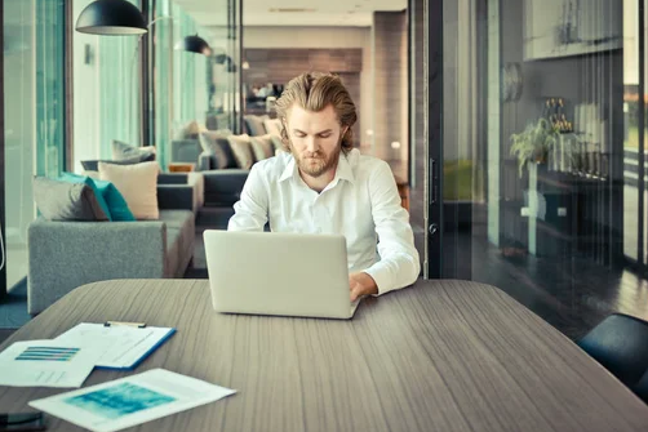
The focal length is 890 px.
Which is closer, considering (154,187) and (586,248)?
(586,248)

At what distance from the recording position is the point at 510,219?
422 centimetres

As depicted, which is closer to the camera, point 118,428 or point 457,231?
point 118,428

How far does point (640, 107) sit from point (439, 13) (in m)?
1.06

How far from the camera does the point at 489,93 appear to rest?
4.20 meters

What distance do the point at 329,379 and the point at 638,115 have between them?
8.47 feet

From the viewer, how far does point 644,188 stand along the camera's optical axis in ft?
12.4

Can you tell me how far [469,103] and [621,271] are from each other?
105 centimetres

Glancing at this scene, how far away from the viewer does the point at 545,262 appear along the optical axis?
4.11 metres

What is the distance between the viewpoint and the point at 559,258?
4.06m

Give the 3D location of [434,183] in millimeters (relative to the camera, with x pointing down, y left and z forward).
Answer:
(-155, -531, 4281)

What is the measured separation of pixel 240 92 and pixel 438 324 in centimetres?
868

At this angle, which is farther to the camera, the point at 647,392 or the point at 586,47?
the point at 586,47

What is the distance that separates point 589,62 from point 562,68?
0.13 m

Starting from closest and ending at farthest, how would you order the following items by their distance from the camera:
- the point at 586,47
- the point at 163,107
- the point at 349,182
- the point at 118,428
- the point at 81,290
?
the point at 118,428 → the point at 81,290 → the point at 349,182 → the point at 586,47 → the point at 163,107

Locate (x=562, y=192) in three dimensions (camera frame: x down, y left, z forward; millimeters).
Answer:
(-105, -1078, 4045)

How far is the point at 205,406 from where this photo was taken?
1.49 metres

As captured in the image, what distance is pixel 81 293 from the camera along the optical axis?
7.85ft

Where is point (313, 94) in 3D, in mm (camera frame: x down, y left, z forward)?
(-381, 34, 2779)

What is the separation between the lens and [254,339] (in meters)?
1.91

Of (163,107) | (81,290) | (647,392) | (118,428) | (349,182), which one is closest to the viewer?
(118,428)

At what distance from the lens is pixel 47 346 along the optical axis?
6.04ft

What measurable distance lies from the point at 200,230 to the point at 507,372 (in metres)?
7.25
